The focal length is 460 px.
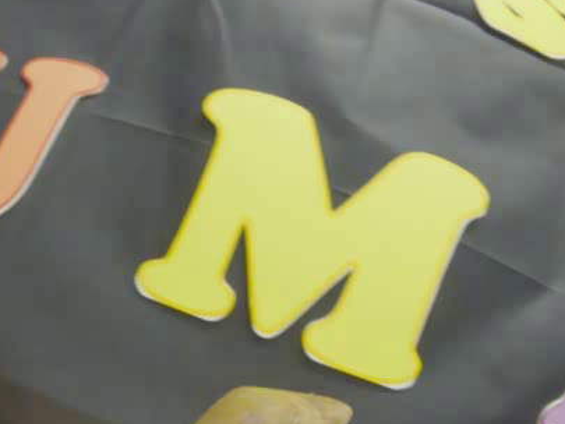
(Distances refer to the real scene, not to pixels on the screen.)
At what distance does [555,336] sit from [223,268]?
436 millimetres

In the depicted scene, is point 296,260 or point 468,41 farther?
point 468,41

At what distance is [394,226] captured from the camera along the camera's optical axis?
20.88 inches

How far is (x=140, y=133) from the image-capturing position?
1.791 feet

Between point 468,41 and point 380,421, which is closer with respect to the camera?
point 380,421

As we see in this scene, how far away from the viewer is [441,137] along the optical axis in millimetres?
561

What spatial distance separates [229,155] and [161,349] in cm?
26.7

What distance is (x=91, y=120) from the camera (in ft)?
1.785

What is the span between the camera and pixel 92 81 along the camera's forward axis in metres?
0.558

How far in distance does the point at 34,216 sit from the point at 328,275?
1.170 ft

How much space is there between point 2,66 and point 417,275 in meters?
0.633

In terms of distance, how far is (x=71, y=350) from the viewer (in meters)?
0.463

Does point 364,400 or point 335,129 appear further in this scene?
point 335,129

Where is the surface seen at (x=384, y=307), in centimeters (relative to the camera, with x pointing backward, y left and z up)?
(-50.9, -11.9, -11.5)

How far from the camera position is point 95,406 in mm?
450

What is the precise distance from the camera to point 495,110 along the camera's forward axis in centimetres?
57.9

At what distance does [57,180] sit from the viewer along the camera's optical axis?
0.517 metres

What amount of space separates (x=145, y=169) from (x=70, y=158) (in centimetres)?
9.8

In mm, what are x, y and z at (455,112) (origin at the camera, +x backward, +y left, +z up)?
(-573, -233, 160)

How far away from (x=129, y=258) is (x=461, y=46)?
56.8 cm

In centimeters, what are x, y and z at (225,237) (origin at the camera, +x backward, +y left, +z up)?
(-51.9, 6.4, -3.2)
